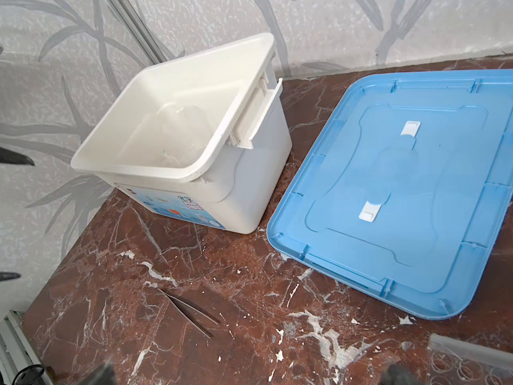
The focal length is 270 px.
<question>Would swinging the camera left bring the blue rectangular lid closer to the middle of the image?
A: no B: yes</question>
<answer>A</answer>
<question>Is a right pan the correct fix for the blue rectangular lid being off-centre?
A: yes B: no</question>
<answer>A</answer>
